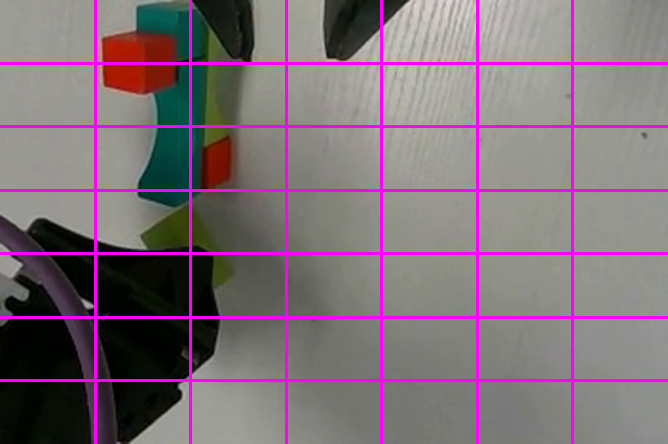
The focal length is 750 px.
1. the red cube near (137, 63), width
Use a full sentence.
Side to side, the width of the red cube near (137, 63) is about 3.4 cm.
